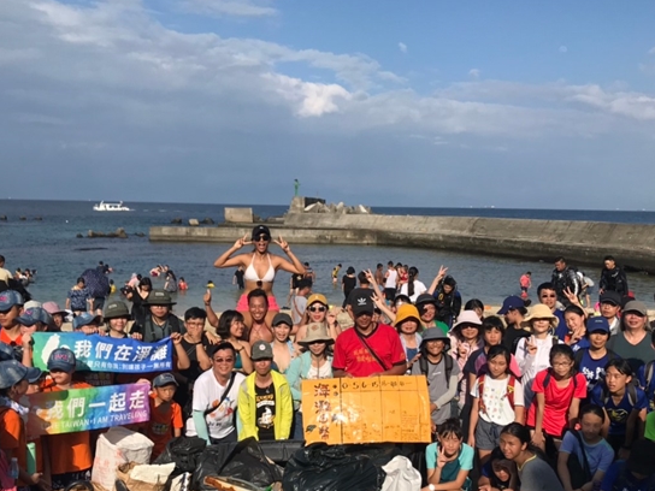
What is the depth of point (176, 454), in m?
5.129
